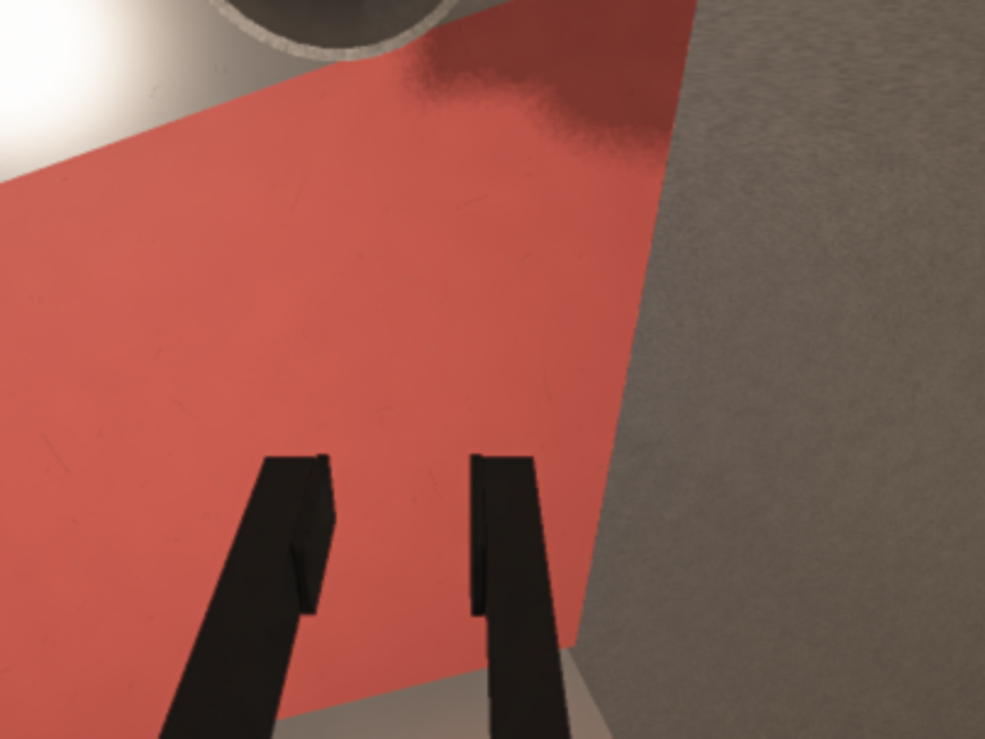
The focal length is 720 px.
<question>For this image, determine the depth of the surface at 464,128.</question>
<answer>32.5 cm</answer>
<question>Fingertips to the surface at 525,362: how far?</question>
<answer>29.0 cm</answer>
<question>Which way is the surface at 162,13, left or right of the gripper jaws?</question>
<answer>Left</answer>
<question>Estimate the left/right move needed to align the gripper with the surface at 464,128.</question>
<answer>Right: 1.0 cm</answer>
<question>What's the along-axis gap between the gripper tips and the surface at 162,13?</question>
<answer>20.0 cm</answer>
